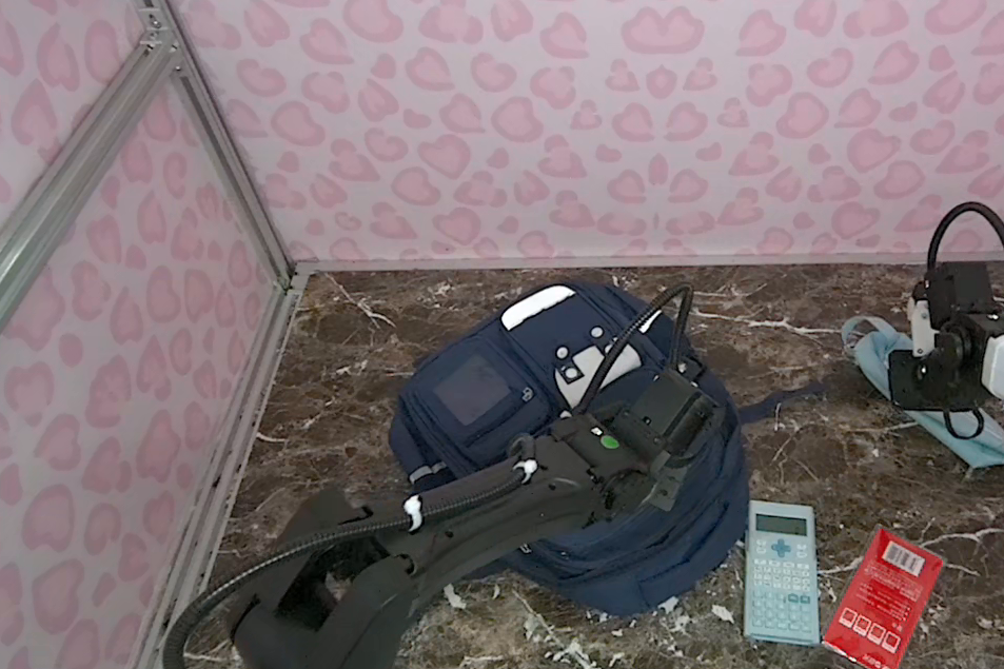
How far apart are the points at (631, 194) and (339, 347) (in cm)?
48.0
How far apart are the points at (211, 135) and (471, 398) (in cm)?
49.7
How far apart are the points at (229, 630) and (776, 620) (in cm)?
57.2
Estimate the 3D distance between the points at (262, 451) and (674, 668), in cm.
59.0
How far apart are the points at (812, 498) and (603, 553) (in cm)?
28.1
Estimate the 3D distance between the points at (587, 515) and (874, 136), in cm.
73.9
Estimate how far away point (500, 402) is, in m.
0.990
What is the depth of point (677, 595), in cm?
88.6
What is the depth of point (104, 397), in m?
0.877
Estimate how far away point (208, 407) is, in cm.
107.7
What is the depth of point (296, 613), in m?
0.486
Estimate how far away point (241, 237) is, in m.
1.176
